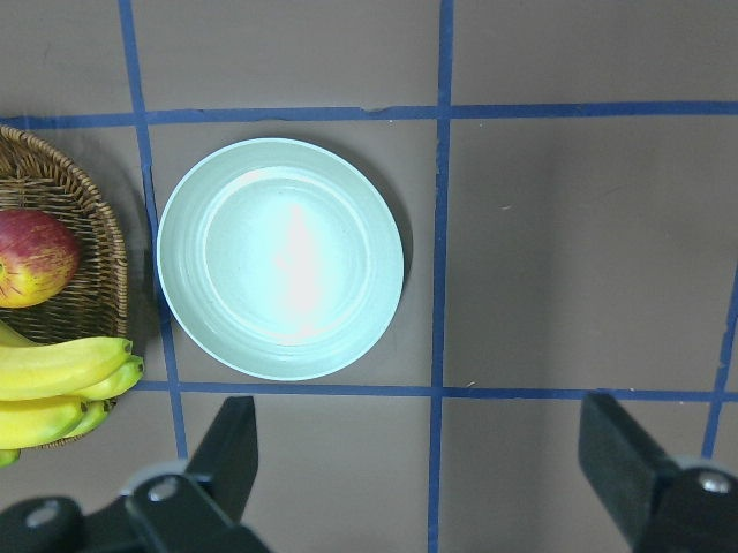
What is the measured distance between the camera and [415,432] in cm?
49.0

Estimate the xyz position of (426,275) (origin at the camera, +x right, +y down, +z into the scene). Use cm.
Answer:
(4.0, 0.1, 44.7)

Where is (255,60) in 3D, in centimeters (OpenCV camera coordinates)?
(-9.4, -16.3, 41.0)

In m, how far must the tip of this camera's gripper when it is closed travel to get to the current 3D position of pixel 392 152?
0.29

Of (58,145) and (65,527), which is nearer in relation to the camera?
(65,527)

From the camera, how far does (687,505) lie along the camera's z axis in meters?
0.09

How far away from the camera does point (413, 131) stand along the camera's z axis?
41.6cm

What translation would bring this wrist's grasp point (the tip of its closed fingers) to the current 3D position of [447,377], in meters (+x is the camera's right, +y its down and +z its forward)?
(0.049, 0.051, 0.313)

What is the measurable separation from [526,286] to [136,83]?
35.0 centimetres

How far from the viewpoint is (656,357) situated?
454 millimetres

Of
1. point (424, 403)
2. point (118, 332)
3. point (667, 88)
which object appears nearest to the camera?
point (667, 88)

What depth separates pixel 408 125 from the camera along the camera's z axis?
1.362ft

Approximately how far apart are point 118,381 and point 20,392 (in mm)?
64

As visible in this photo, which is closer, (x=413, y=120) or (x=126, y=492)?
(x=413, y=120)

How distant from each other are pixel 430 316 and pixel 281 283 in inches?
5.04

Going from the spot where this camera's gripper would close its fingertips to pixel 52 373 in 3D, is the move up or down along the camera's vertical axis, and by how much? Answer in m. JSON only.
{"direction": "down", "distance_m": 0.032}

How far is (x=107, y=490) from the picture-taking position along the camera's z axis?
1.746 ft

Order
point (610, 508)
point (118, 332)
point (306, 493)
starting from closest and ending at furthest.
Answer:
point (610, 508) < point (118, 332) < point (306, 493)

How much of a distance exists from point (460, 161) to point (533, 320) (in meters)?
0.15

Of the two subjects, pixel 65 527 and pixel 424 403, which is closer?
pixel 65 527

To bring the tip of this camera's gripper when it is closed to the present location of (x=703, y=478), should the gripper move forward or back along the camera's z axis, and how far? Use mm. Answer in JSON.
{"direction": "back", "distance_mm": 59}

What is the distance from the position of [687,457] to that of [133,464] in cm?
51.5

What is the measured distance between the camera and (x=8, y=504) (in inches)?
21.44

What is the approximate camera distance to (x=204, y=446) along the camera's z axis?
0.12 m

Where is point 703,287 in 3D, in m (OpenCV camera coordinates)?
(0.263, 0.010, 0.434)

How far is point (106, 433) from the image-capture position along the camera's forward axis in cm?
51.3

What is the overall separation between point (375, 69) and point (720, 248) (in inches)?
11.95
